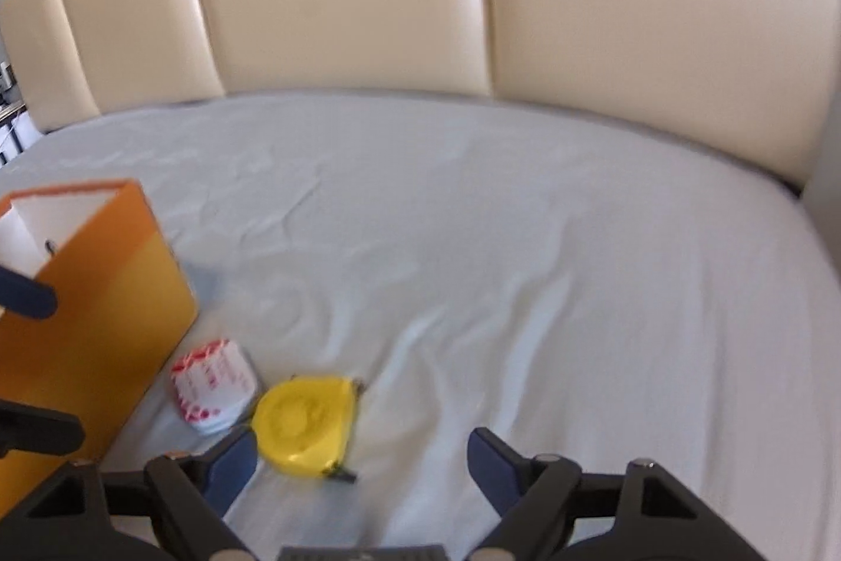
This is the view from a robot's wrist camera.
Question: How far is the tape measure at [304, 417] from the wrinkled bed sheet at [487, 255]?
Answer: 17.3 cm

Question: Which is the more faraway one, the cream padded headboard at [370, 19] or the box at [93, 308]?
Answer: the cream padded headboard

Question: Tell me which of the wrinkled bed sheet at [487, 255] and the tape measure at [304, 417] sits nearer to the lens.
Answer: the tape measure

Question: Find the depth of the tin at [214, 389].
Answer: 23.8 cm

